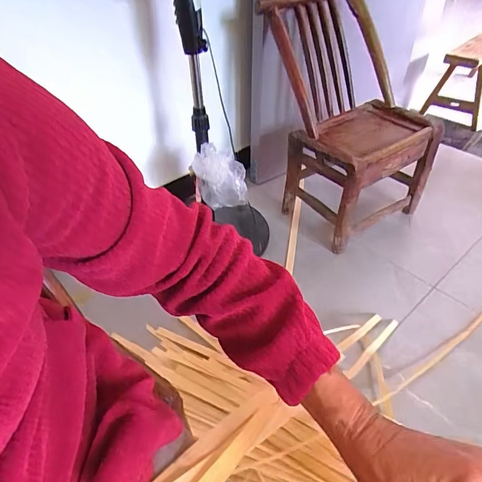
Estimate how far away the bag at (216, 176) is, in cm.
104.2
